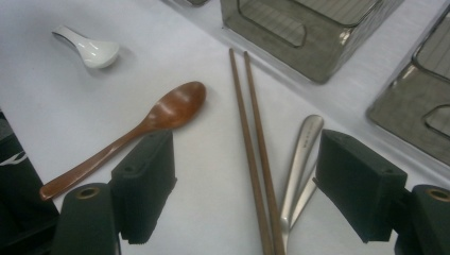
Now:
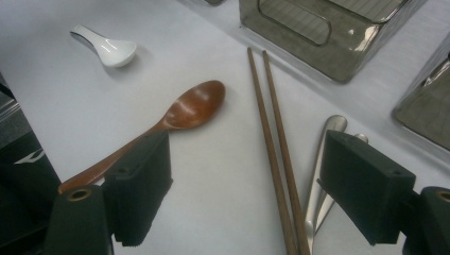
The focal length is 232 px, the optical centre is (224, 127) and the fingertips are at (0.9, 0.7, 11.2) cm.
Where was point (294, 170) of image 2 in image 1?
[272, 168]
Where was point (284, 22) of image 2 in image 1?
[264, 24]
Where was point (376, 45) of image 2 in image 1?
[350, 46]
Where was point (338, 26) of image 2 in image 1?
[312, 29]
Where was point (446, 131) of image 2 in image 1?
[415, 129]
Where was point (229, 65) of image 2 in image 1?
[211, 66]
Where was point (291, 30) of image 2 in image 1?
[271, 32]
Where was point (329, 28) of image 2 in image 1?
[305, 31]
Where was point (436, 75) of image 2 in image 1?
[403, 78]
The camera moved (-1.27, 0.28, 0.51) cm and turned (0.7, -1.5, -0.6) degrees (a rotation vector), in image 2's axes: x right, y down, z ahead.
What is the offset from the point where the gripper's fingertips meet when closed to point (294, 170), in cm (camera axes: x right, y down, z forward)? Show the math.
In image 1: (272, 168)
Lens distortion: small
Corrected for the turn = (272, 168) rotated by (-0.7, 1.5, 0.6) degrees = (278, 172)
Shift in x = 278 - 294 = -16 px
Pixels from centre = 278 - 224 = 54 px
Depth = (focal length · move right - pixels from centre · move ahead) / shift = (232 · (-1.27) - 54 · 0.51) / (-16) = (-294.64 - 27.54) / (-16) = -322.18 / (-16) = 20.1 cm
Right of the camera = (x - centre x) · depth / focal length = (294 - 224) · 20.1 / 232 = 6.1 cm
Down from the camera = (y - centre y) · depth / focal length = (170 - 127) · 20.1 / 232 = 3.7 cm
Offset = (right, down, depth) - fingertips = (6.1, 3.7, 20.1) - (0.9, 0.7, 11.2) = (5.2, 3.0, 8.9) cm
Between the fingers? no
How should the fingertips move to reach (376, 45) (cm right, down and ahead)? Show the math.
In image 1: (350, 46)
Lens distortion: small
Corrected for the turn = (350, 46) rotated by (-0.7, 1.5, 0.6) degrees = (358, 49)
Shift in x = 358 - 376 = -18 px
Pixels from centre = 358 - 224 = 134 px
Depth = (focal length · move right - pixels from centre · move ahead) / shift = (232 · (-1.27) - 134 · 0.51) / (-18) = (-294.64 - 68.34) / (-18) = -362.98 / (-18) = 20.2 cm
Right of the camera ≈ 13.4 cm
Down from the camera ≈ -7.3 cm
Offset = (right, down, depth) - fingertips = (13.4, -7.3, 20.2) - (0.9, 0.7, 11.2) = (12.5, -8.0, 9.0) cm
Between the fingers? no
